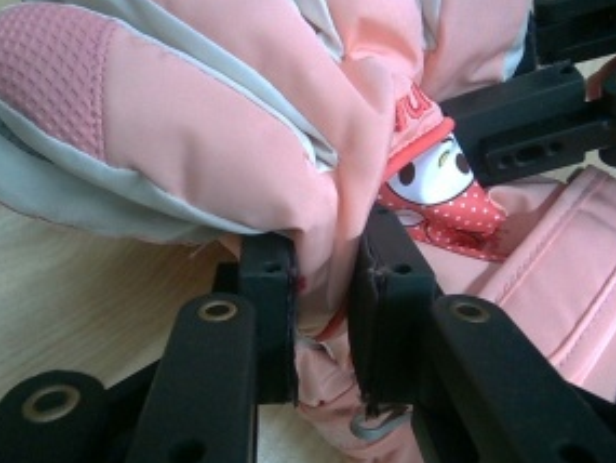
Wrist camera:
the depth at the point at 202,9? Answer in cm. Leave out the unit.
7
Please tell me the depth of the point at 318,22 as seen from the camera. Answer in cm. Leave out the unit.
8
Range to the point at 379,273? Answer in cm. Leave out the unit.
8
3.2cm: is the point at 24,98 farther than that from the camera? Reply YES or NO.
YES
Distance of the point at 238,109 from the lens? Answer in cm. Leave out the unit.
8
Tell me the distance from the viewpoint to the point at 186,208. Answer in cm. Leave out the unit.
8
Are the camera and the point at 435,299 separated by more than 20cm? Reply YES or NO.
NO
What's the distance between the point at 24,98 and the point at 435,299? Answer in cm. Leave out the unit.
7
